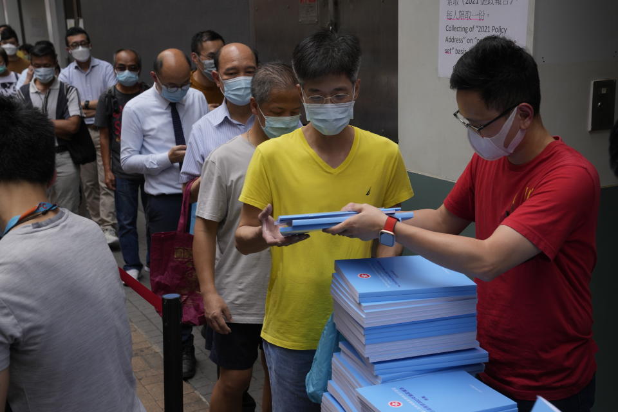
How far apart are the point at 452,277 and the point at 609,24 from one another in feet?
6.46

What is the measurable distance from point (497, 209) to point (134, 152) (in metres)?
3.70

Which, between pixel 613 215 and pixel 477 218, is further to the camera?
pixel 613 215

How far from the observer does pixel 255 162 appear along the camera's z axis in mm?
2648

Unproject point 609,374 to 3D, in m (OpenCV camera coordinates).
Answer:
(1.61, 0.90, 3.63)

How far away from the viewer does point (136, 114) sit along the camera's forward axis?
17.4ft

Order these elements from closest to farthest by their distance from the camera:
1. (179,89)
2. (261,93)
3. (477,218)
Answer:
1. (477,218)
2. (261,93)
3. (179,89)

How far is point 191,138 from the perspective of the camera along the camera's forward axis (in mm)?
4211

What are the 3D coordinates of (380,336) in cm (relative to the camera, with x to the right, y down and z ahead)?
(22, 40, 207)

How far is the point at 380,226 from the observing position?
7.03 ft

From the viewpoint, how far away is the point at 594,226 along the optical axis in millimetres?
2158

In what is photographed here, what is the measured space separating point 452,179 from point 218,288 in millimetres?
1513

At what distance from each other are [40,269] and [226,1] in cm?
670

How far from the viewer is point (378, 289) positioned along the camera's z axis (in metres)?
2.08

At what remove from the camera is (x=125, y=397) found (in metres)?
2.38

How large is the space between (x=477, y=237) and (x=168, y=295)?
3.93 feet

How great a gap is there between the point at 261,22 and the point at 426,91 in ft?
9.33

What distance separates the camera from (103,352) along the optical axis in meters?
2.27

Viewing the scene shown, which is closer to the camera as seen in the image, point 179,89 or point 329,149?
point 329,149

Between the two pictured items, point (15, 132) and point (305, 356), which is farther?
point (305, 356)

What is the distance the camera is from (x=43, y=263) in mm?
2057

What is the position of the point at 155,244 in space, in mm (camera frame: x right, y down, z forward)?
(-887, 221, 3912)

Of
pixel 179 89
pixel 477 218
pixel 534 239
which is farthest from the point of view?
pixel 179 89
